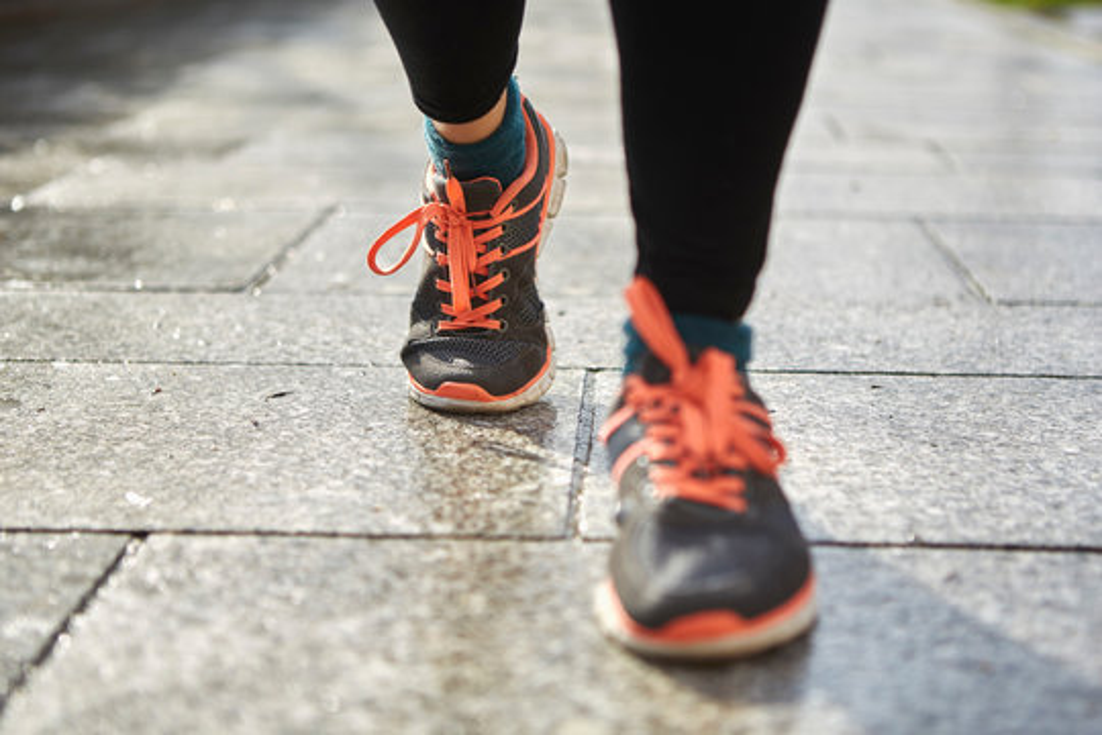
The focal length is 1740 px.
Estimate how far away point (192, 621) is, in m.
0.90
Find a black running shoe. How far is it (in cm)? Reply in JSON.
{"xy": [698, 507], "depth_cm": 91.2}
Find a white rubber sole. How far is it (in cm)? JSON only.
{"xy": [707, 646], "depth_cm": 86.6}
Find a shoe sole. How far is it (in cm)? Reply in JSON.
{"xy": [547, 374], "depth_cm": 119.3}
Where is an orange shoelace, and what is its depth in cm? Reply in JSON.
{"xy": [694, 415], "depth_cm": 91.3}
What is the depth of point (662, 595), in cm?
87.4
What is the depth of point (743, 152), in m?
0.90
